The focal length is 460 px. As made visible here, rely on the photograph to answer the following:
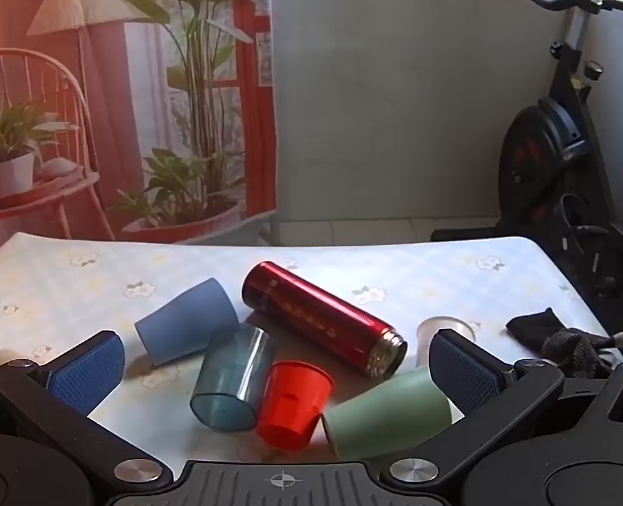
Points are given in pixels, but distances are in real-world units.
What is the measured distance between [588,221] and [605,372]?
0.590m

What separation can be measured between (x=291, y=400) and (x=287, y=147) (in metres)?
1.258

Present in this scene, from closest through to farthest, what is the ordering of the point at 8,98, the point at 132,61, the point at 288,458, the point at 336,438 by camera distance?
the point at 336,438
the point at 288,458
the point at 8,98
the point at 132,61

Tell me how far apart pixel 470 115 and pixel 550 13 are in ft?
1.582

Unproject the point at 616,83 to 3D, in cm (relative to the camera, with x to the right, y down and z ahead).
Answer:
(95.9, -50.4, 116.4)

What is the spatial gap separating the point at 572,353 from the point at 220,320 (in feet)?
1.281

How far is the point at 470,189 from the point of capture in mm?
1673

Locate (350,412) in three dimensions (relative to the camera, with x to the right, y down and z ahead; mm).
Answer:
(35, 138, 389)

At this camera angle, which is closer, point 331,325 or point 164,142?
point 331,325

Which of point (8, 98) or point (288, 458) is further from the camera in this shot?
point (8, 98)

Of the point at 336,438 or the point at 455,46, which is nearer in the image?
the point at 336,438

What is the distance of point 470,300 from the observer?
601 mm

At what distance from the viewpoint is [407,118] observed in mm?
1528

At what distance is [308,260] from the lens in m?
0.680

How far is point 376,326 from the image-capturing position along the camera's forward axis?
0.474 m

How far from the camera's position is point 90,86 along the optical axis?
91.9 cm

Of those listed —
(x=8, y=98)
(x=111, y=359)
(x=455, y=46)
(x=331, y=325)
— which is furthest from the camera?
(x=455, y=46)

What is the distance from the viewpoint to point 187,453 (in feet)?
1.335

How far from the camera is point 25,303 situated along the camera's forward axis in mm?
573

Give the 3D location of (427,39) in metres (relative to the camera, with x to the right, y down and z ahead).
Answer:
(0.385, -0.682, 1.377)

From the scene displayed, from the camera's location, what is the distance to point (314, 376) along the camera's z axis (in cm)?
42.3

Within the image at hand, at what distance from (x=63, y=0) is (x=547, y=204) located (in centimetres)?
132.4

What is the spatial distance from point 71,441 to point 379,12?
1506mm
